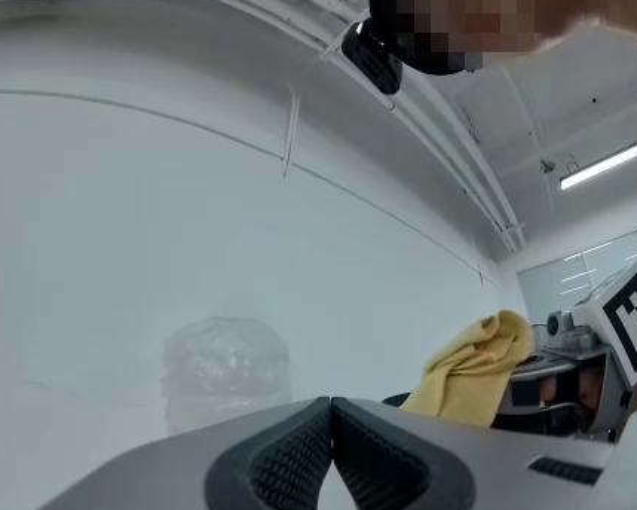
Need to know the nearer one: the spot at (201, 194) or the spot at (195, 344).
The spot at (195, 344)
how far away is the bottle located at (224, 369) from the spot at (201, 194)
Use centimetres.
59.0cm
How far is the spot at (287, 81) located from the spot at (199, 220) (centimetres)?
116.7cm
